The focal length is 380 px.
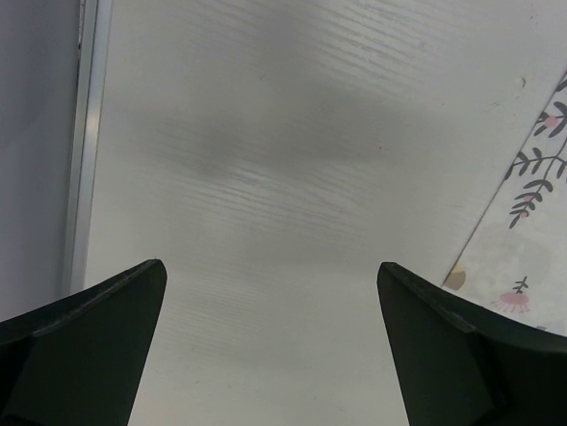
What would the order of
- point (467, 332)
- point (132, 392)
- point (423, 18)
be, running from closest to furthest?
point (467, 332)
point (132, 392)
point (423, 18)

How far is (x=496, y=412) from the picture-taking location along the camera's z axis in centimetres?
6.7

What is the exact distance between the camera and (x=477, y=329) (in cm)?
7.9

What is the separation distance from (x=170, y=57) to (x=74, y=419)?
154mm

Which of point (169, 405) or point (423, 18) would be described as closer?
point (423, 18)

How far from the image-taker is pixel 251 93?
0.611 feet

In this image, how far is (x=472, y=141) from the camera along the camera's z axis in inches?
7.59

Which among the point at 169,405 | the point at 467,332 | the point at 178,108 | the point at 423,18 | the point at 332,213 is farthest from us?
the point at 169,405

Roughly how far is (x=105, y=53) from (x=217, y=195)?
8.7cm

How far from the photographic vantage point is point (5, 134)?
18.1 centimetres

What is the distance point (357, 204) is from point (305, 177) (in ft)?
0.109

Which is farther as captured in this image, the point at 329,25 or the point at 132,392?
the point at 329,25

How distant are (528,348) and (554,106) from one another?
170 mm

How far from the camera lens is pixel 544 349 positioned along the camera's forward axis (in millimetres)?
60

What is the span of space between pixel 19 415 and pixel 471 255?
22.2 centimetres

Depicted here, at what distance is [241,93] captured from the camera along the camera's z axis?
18.6 cm

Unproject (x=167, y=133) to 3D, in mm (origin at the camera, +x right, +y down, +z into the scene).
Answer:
(-60, -41, 196)

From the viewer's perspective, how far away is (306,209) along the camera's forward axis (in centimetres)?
21.2

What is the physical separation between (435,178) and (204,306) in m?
0.161

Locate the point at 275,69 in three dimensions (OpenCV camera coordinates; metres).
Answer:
(-0.004, -0.068, 0.181)

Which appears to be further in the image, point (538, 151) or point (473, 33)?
point (538, 151)

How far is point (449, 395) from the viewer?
0.281 ft

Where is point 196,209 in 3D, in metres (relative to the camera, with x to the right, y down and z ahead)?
(-0.049, -0.002, 0.214)
